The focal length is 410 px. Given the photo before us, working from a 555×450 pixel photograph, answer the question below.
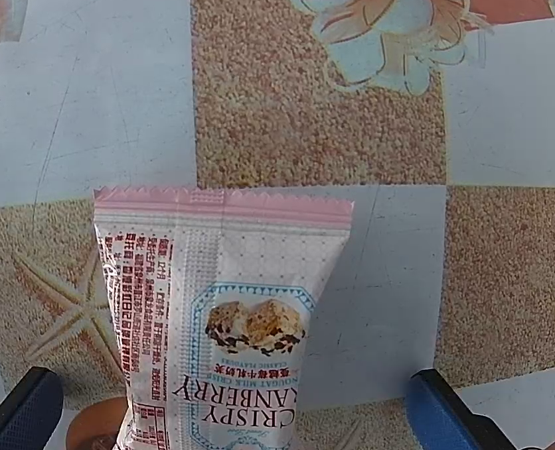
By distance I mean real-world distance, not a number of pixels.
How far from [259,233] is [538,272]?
95 mm

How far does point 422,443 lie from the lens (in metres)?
0.096

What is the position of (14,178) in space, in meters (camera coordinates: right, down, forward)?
(-0.069, -0.014, 0.092)

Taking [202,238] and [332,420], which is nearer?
[202,238]

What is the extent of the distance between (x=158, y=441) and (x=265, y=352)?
38 millimetres

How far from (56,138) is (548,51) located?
0.502 feet

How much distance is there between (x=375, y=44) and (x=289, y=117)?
0.105 ft

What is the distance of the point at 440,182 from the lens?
106 millimetres

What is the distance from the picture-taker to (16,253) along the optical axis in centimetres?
9.4

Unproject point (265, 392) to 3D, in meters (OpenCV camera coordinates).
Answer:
(-0.002, 0.037, 0.085)

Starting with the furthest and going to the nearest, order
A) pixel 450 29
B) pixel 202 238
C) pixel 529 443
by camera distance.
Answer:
pixel 529 443, pixel 450 29, pixel 202 238

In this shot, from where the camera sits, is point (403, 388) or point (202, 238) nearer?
point (202, 238)

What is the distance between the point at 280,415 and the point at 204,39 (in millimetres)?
93

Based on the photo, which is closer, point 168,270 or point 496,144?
point 168,270

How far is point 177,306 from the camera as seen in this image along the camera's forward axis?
81 millimetres

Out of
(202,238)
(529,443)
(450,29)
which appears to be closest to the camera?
(202,238)

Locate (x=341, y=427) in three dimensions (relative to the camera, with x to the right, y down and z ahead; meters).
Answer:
(0.020, 0.060, 0.110)

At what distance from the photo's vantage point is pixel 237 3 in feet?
0.309

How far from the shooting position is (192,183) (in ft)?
0.321

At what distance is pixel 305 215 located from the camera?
0.081 meters

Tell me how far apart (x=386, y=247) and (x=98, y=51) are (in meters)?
0.091

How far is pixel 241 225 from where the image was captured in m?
0.080

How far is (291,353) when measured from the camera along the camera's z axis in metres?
0.084
